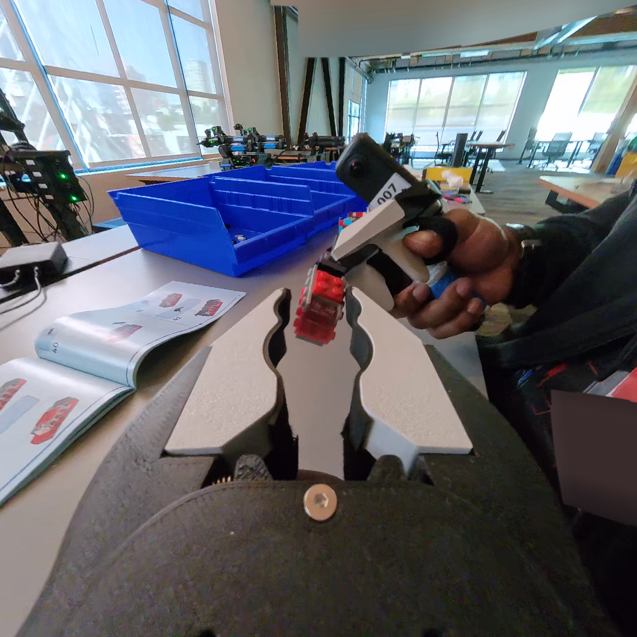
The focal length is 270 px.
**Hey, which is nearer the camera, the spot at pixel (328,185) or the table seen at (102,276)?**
the table seen at (102,276)

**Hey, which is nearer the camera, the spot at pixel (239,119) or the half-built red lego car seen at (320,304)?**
the half-built red lego car seen at (320,304)

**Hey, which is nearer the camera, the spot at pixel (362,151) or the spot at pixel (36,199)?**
the spot at pixel (362,151)

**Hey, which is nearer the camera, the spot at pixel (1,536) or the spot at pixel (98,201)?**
the spot at pixel (1,536)

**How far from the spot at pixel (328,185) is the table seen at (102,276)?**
approx. 525 millimetres

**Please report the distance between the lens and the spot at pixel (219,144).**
approx. 2249 millimetres

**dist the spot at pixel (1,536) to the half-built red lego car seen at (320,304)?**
approx. 217 millimetres

